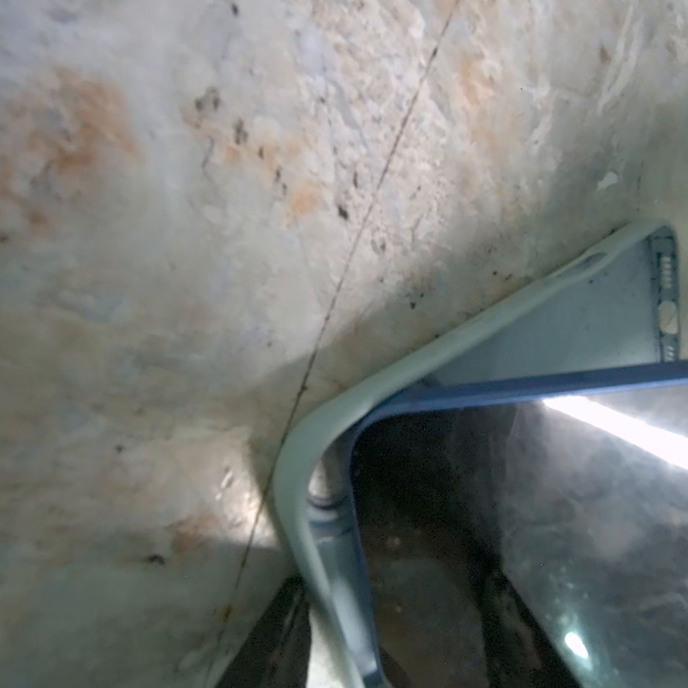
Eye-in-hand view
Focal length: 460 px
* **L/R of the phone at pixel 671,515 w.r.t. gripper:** right
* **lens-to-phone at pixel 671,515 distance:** 8.8 cm
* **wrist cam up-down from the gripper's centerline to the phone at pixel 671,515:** up 1.9 cm
